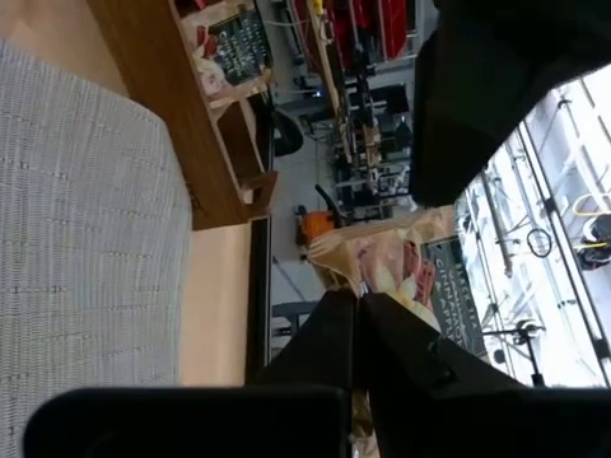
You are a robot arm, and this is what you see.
<question>Tell me if the spot at (x=386, y=31) is nearer to the camera than 410 inches. Answer yes or no.</question>
<answer>Yes</answer>
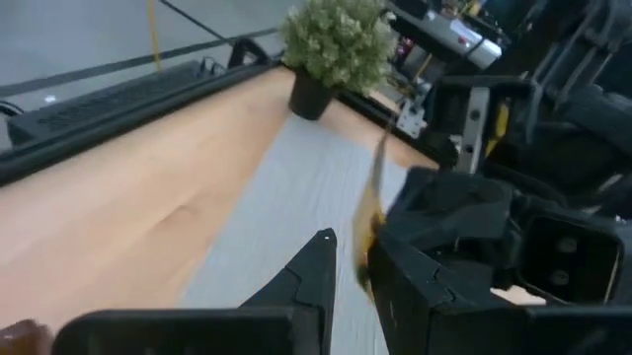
<question>Tell me if the spot at (x=543, y=209) is nearer to the camera than 3 inches. Answer yes or no.</question>
<answer>No</answer>
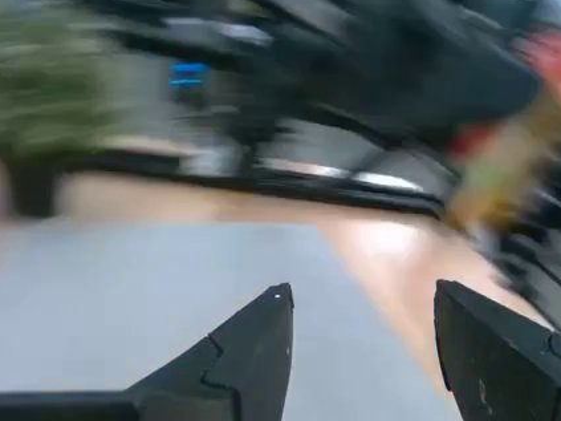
<question>Tell me if the spot at (x=318, y=396) is nearer to the camera than 7.6 inches. Answer yes or no.</question>
<answer>No</answer>
